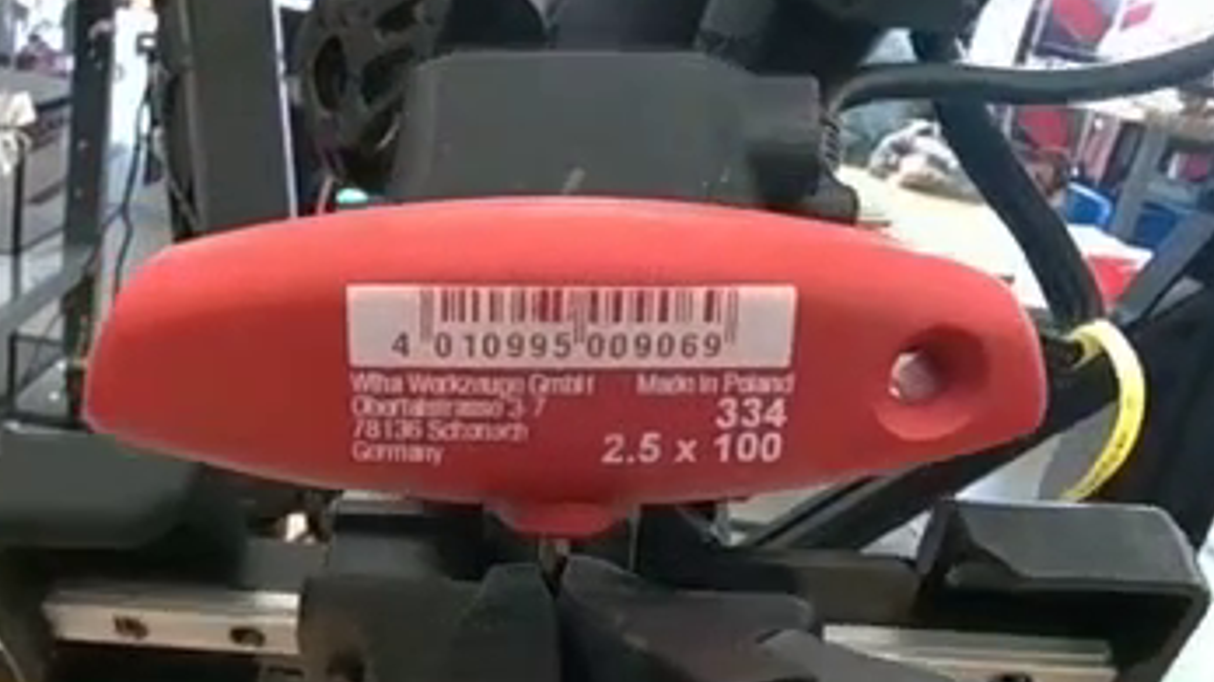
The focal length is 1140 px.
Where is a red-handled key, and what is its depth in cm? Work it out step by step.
Pixel: (558, 368)
Edge pixels: (92, 367), (1044, 367)
Apparent span = 1044 - 92 = 952 px
True span: about 7.6 cm
Distance from the camera = focal length * true span / apparent span = 1140 * 7.6 / 952 = 9.1 cm
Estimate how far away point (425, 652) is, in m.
0.159
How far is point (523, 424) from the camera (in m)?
0.088
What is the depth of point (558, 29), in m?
0.213
